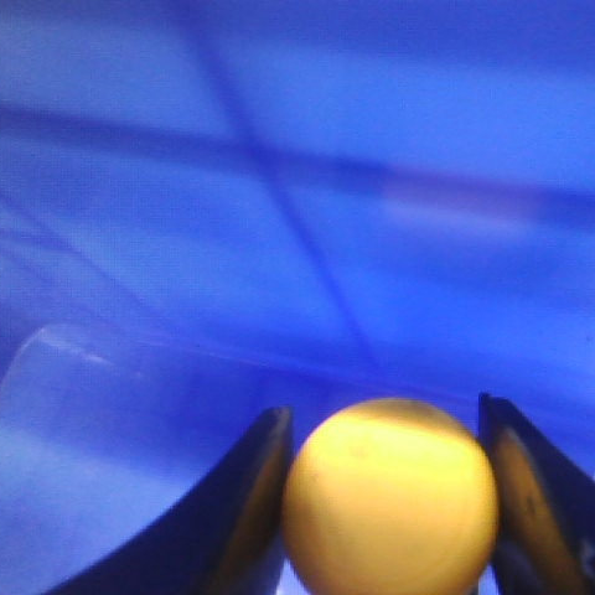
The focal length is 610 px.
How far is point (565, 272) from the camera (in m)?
0.089
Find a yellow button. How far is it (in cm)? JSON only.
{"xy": [391, 502], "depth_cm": 10.1}
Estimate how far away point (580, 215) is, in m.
0.074
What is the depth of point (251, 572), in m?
0.082
